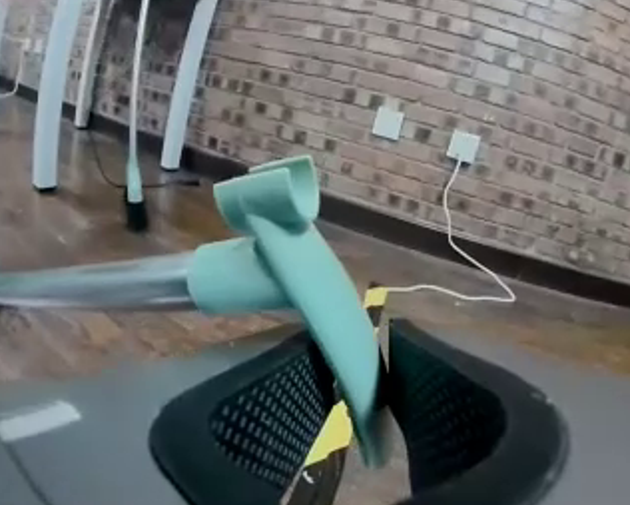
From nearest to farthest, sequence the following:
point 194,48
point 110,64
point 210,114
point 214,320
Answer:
1. point 214,320
2. point 194,48
3. point 210,114
4. point 110,64

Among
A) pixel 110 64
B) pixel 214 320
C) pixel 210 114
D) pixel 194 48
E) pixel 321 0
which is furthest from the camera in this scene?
pixel 110 64

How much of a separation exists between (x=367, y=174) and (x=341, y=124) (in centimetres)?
18.8

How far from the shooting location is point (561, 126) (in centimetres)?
68.6

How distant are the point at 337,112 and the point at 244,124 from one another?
1.189 feet

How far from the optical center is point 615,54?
526 mm

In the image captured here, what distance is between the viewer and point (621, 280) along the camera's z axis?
2.581ft

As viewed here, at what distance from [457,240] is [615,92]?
0.737 m

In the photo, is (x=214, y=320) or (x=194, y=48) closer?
(x=214, y=320)

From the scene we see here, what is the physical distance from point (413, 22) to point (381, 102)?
0.284 metres

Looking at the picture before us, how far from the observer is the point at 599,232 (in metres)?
0.761

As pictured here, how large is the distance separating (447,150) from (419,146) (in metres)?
0.091

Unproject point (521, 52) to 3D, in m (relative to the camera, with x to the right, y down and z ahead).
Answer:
(0.629, -0.583, 0.643)

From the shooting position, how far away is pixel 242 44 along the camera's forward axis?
0.925m

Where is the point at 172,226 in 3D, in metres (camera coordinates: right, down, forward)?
(-0.364, -0.054, 0.753)

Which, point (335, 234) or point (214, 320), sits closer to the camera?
point (214, 320)

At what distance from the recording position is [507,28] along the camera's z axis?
2.060ft

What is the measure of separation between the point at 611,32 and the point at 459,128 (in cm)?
64.2

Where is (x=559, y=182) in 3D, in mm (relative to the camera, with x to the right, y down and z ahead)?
(775, -184, 753)

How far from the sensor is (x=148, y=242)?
659 millimetres

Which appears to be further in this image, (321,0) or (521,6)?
(321,0)

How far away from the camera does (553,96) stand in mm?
661

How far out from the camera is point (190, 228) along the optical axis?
30.24 inches
